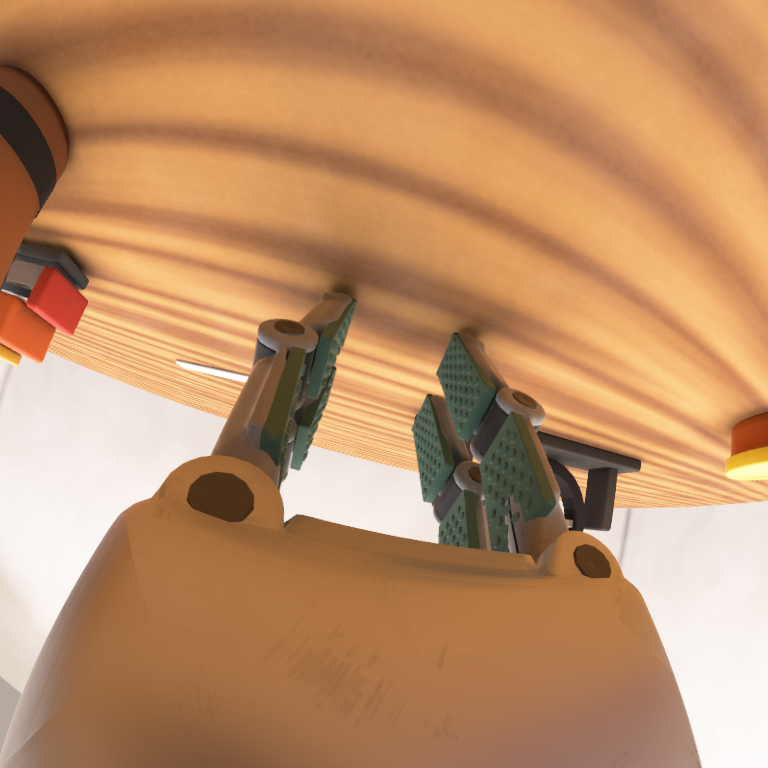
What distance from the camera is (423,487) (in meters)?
0.122

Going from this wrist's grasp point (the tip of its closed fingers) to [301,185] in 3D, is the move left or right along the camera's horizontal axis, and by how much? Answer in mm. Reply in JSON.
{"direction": "left", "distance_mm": 23}

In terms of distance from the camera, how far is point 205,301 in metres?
0.162

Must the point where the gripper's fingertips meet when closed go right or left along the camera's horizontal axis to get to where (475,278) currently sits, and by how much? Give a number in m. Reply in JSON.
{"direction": "right", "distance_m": 0.028}

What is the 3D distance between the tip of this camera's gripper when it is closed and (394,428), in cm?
22.8

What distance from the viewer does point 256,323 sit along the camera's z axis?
0.576 ft

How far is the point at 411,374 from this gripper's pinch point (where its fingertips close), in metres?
0.068

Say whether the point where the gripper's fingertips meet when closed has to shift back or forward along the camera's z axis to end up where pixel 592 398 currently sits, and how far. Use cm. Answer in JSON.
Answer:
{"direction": "forward", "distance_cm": 3.4}

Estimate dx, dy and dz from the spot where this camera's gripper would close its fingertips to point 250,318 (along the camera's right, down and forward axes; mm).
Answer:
(-71, -37, 42)

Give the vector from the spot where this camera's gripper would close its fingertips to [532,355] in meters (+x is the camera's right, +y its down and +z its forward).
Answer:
(0.063, -0.014, 0.010)

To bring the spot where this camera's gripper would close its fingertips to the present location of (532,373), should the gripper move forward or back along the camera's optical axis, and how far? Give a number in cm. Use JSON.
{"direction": "forward", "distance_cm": 2.6}

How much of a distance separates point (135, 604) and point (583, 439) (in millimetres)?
283

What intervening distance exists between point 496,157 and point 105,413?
5.088ft

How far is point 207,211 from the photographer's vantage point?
3.71 inches

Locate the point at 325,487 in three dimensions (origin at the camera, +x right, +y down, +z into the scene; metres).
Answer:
(-0.214, 0.378, 1.213)

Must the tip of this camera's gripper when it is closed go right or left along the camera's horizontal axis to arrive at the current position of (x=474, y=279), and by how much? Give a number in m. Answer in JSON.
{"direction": "right", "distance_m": 0.028}

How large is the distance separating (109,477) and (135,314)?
1286 millimetres

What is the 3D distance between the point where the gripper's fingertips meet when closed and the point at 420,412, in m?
0.028

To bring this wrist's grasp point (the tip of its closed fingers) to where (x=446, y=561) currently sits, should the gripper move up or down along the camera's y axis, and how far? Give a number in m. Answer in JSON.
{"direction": "down", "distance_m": 0.022}

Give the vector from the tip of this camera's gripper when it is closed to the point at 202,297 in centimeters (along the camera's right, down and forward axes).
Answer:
(-9.4, -4.7, 2.9)
